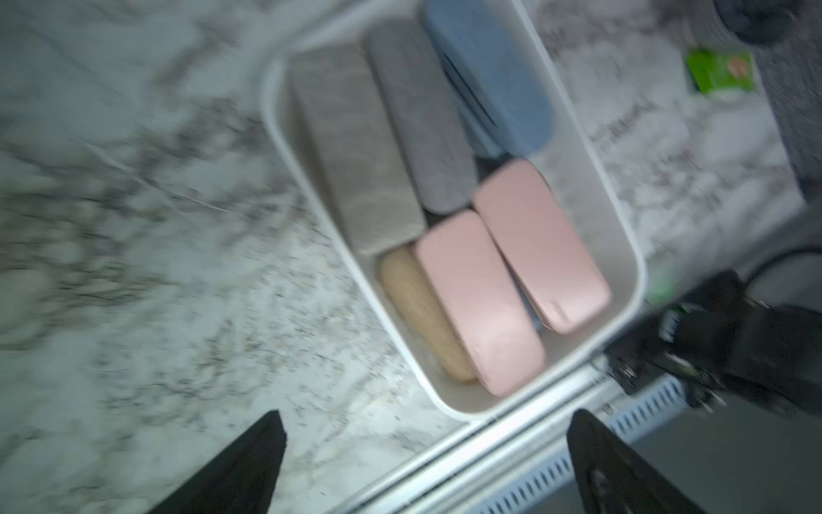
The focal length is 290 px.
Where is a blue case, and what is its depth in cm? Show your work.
Pixel: (489, 72)
Edge pixels: (457, 90), (520, 52)
Apparent size = sqrt((520 - 457)**2 + (90 - 52)**2) = 74 px
Actual size ~ 6.5 cm
Distance from the camera = focal length * actual size / apparent size = 290 * 6.5 / 74 = 25.5 cm
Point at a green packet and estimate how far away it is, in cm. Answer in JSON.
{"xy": [717, 70], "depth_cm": 34.0}
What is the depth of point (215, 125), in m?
0.296
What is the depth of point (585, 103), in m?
0.341
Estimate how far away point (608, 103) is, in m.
0.345
